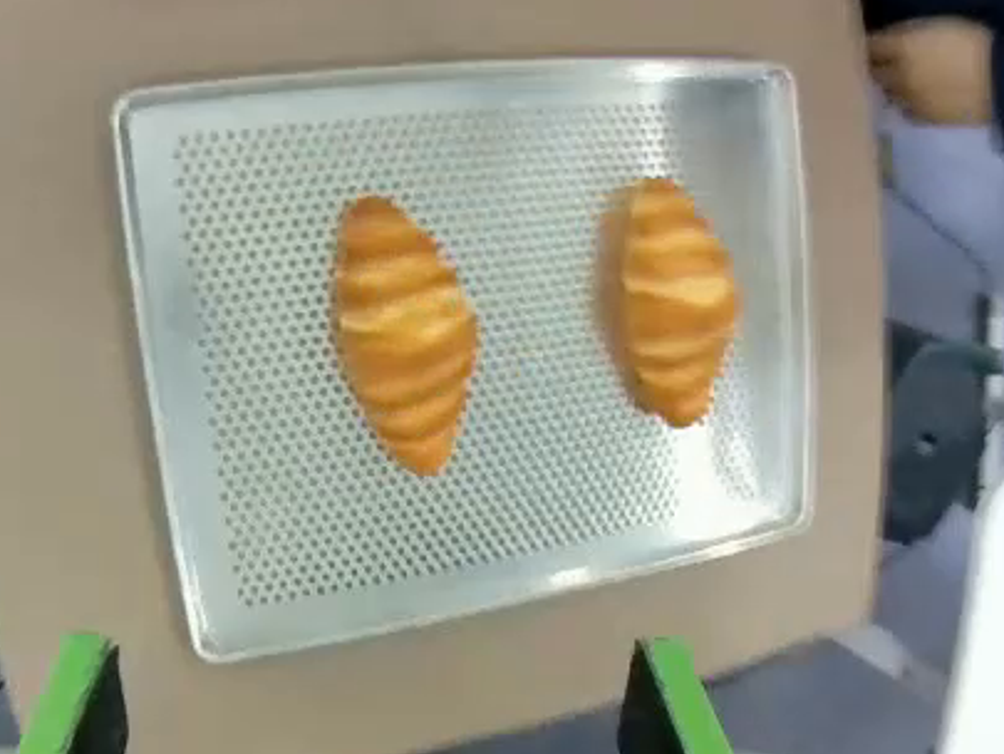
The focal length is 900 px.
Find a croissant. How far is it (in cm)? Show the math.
Pixel: (678, 279)
Endpoints: (679, 189), (679, 425)
Apparent span = 425 - 189 = 236 px
Actual span ≈ 13.4 cm
Depth = focal length · actual span / apparent span = 900 · 13.4 / 236 = 51.1 cm
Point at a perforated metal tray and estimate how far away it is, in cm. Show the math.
Pixel: (308, 539)
Endpoints: (449, 66), (508, 603)
Apparent span = √((508 - 449)² + (603 - 66)²) = 540 px
Actual span ≈ 31.0 cm
Depth = focal length · actual span / apparent span = 900 · 31.0 / 540 = 51.7 cm
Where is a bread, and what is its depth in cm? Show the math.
Pixel: (402, 313)
Endpoints: (405, 214), (405, 465)
Apparent span = 465 - 214 = 251 px
Actual span ≈ 12.9 cm
Depth = focal length · actual span / apparent span = 900 · 12.9 / 251 = 46.3 cm
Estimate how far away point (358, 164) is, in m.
0.462
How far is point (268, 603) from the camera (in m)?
0.490
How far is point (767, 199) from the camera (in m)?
0.525
